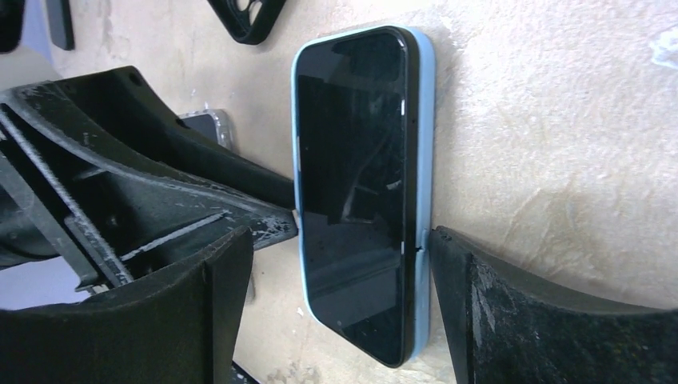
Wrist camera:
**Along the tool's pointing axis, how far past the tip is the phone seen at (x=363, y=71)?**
Estimated 4.4 cm.

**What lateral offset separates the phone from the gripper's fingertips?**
0.9 cm right, approximately.

